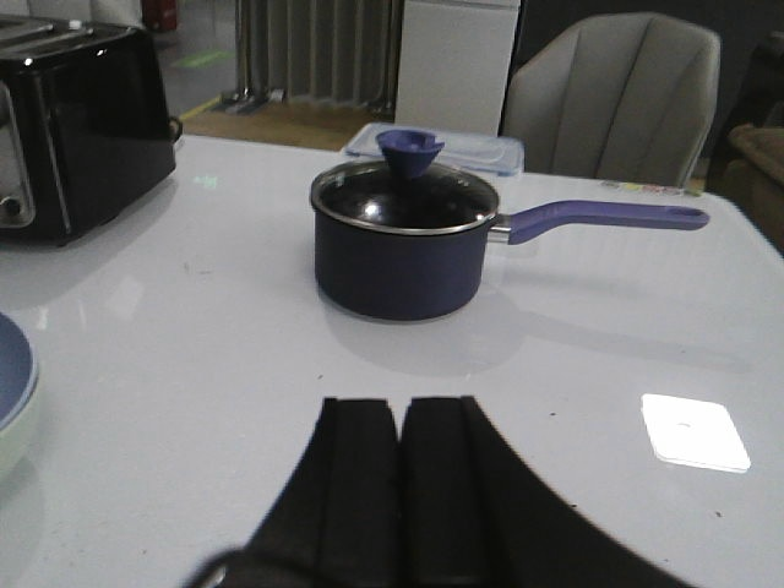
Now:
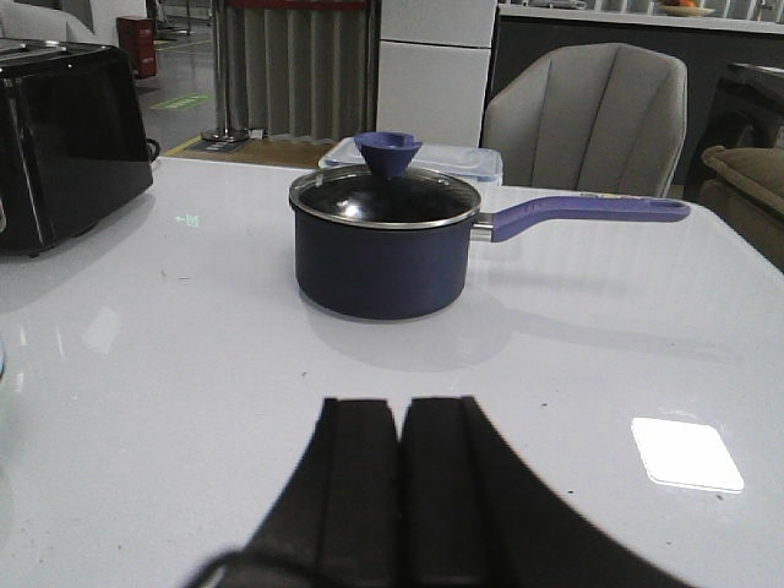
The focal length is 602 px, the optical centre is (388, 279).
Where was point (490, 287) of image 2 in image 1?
[505, 286]
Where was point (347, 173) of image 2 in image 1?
[367, 168]
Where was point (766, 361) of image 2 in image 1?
[776, 374]
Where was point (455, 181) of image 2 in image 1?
[474, 181]
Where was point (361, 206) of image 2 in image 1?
[381, 209]
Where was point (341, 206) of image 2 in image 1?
[361, 209]
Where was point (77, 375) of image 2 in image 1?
[104, 373]
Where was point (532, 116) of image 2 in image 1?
[557, 92]
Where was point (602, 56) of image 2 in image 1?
[633, 28]
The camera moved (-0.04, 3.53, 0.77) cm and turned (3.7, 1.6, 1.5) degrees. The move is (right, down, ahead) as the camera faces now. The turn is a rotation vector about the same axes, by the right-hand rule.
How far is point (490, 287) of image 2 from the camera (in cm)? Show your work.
Match in image 1: (505, 286)
Lens distortion: small
Corrected for the turn = (505, 286) rotated by (-3.7, -1.6, -1.5) degrees = (489, 322)
Shift in y = 322 - 287 = 35 px
Pixels from centre = 322 - 279 = 43 px
Depth = (focal length * move down - pixels from centre * move ahead) / shift = (602 * 3.53 - 43 * 0.77) / 35 = (2125.06 - 33.11) / 35 = 2091.95 / 35 = 59.8 cm
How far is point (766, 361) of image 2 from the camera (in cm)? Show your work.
Match in image 1: (776, 374)
Lens distortion: small
Corrected for the turn = (776, 374) rotated by (-3.7, -1.6, -1.5) degrees = (760, 402)
Shift in y = 402 - 361 = 41 px
Pixels from centre = 402 - 279 = 123 px
Depth = (focal length * move down - pixels from centre * move ahead) / shift = (602 * 3.53 - 123 * 0.77) / 41 = (2125.06 - 94.71) / 41 = 2030.35 / 41 = 49.5 cm
